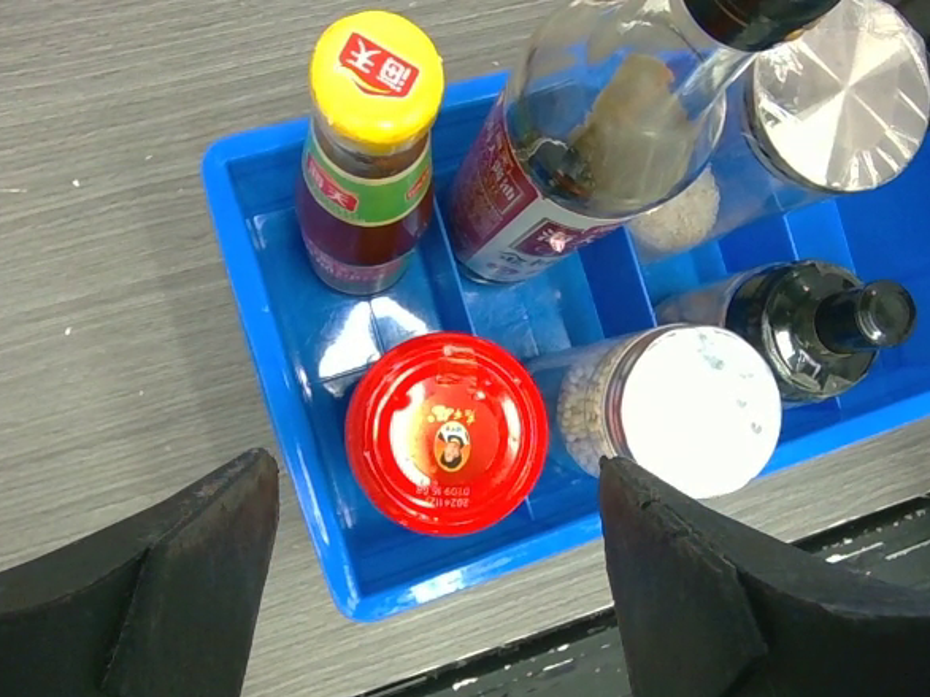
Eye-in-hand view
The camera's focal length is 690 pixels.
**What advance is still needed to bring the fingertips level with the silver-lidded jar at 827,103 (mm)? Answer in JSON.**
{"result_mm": 134}

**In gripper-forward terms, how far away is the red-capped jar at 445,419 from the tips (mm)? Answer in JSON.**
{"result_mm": 50}

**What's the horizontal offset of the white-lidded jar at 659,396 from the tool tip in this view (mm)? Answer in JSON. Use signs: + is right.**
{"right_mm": 70}

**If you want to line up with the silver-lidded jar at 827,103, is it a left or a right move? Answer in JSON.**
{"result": "right"}

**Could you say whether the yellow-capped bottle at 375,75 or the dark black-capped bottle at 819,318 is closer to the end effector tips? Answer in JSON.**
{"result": "yellow-capped bottle"}

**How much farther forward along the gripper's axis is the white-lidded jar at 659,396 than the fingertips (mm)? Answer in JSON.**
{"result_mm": 55}

